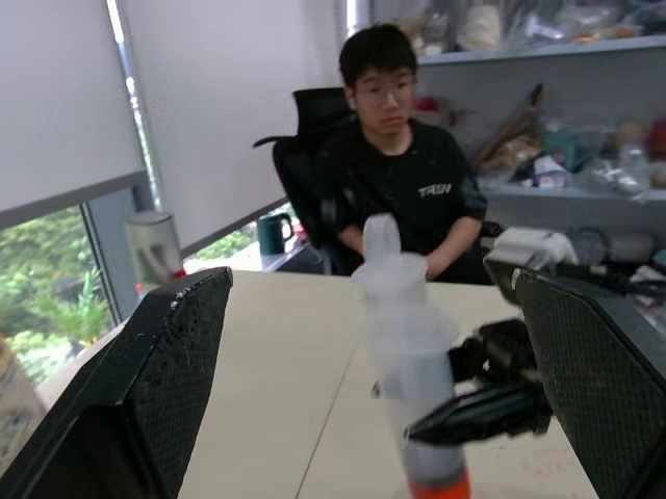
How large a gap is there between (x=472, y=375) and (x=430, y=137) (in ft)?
2.97

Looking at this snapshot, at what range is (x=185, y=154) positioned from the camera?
1.00 m

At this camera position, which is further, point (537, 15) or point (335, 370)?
point (537, 15)

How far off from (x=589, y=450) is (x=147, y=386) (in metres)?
0.08

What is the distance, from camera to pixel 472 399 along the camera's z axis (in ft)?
0.67

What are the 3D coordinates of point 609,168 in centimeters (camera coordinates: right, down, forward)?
(89.1, -27.8, 130.8)

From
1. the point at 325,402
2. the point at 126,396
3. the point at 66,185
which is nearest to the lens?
the point at 126,396

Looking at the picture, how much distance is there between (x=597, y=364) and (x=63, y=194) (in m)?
0.88

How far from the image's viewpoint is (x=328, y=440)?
0.41 m

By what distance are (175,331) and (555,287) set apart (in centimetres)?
7.5

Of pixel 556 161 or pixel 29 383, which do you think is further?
pixel 556 161

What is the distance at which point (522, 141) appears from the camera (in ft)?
4.63

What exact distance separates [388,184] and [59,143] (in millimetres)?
696

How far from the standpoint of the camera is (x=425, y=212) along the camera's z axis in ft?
3.42

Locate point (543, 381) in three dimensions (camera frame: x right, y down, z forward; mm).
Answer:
(45, 27, 87)

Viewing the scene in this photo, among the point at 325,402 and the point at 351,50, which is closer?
the point at 325,402

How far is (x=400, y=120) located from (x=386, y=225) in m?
0.79

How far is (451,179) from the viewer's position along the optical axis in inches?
41.77

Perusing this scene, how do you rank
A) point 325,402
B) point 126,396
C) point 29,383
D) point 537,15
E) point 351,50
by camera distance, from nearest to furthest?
point 126,396 → point 29,383 → point 325,402 → point 351,50 → point 537,15

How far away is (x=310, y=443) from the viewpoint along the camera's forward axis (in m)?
0.40

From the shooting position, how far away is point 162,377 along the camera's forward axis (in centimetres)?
6.6

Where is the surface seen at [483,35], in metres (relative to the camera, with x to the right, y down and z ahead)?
(0.488, -0.713, 1.315)

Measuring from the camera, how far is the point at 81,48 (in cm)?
76.4
